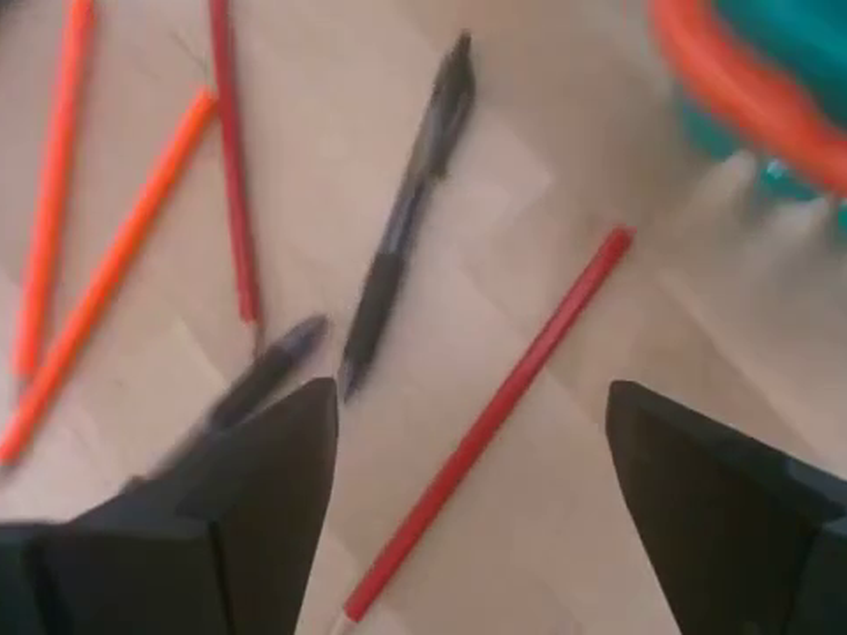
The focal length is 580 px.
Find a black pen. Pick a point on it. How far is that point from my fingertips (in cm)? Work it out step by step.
Where the fingertips would meet: at (483, 413), depth ≈ 10.9 cm
Black pen: at (454, 87), depth ≈ 20.9 cm
Ahead = object depth − fingertip depth = 20.9 − 10.9 = 10.0 cm
Right of the fingertips ≈ -0.1 cm
Down from the fingertips ≈ -10.2 cm
Distance = √(ahead² + right² + down²) = √(10.0² + (-0.1)² + (-10.2)²) = 14.3 cm
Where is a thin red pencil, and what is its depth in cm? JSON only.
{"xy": [618, 240], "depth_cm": 19.3}
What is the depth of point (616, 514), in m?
0.182
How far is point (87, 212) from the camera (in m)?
0.224
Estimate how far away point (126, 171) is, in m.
0.224
